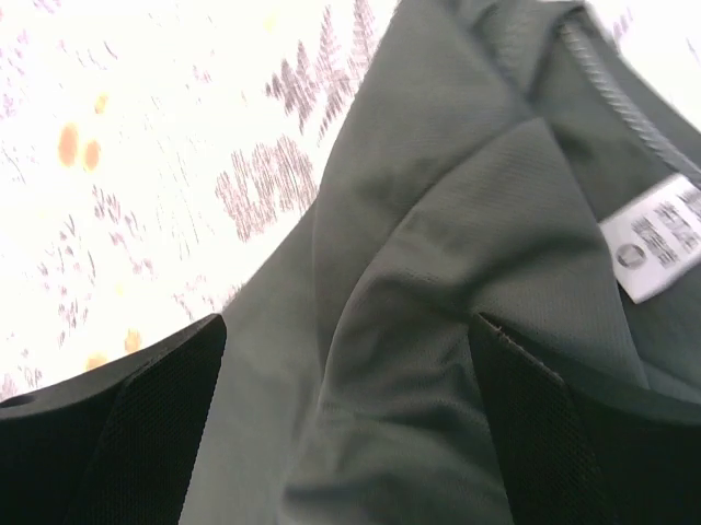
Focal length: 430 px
fingertip proximity winner the white neck label vs the grey cloth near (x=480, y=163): grey cloth
